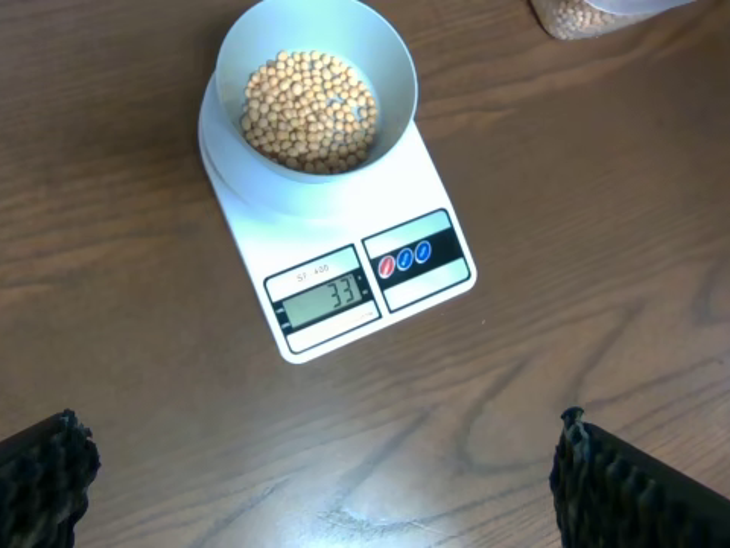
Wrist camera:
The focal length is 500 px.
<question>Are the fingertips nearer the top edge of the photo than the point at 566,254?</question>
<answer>no</answer>
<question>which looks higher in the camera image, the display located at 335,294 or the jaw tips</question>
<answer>the display located at 335,294</answer>
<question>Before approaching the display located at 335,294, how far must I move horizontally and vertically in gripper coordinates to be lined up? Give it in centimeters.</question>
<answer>right by 0.5 cm / down by 8.9 cm</answer>
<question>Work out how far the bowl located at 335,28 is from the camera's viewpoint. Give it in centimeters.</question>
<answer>31.7 cm</answer>
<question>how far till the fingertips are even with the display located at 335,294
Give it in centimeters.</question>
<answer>22.7 cm</answer>
